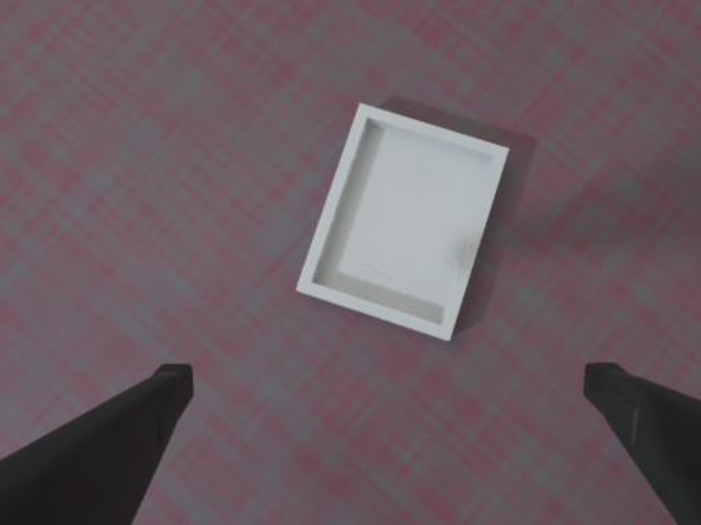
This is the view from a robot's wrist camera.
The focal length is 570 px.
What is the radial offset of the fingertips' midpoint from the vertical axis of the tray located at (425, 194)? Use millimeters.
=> Approx. 53mm.
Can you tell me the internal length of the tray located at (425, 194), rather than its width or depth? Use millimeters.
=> Approx. 64mm.
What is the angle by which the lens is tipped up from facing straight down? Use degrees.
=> Approx. 7 deg.
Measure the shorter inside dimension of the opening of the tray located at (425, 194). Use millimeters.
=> Approx. 48mm.
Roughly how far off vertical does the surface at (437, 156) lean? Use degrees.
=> Approx. 90 deg.
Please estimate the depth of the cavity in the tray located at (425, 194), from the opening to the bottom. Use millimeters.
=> Approx. 8mm.
